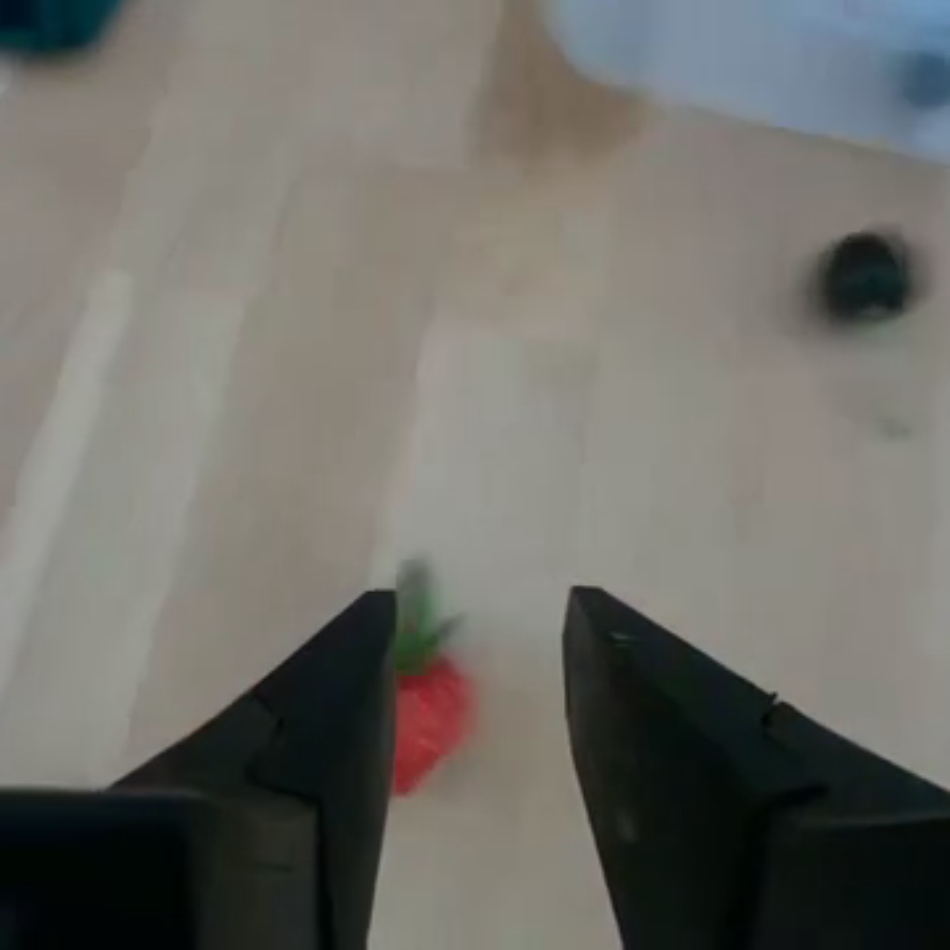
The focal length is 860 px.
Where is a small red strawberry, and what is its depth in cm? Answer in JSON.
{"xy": [431, 719], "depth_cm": 18.6}
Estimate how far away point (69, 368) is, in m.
0.237
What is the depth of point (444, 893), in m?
0.202
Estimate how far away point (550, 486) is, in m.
0.229
